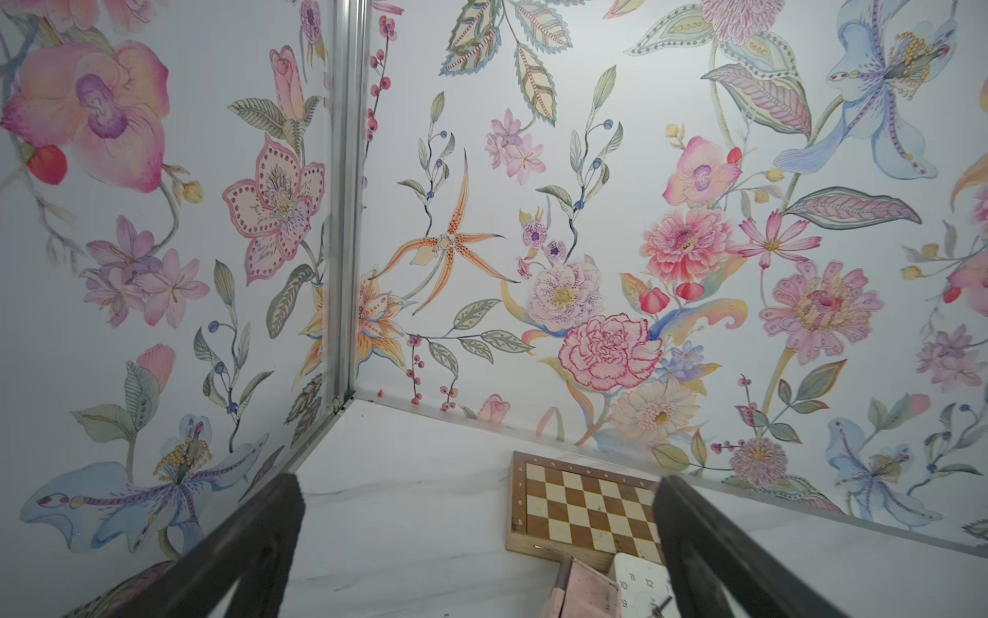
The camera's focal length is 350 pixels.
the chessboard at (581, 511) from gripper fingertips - 40.2 cm
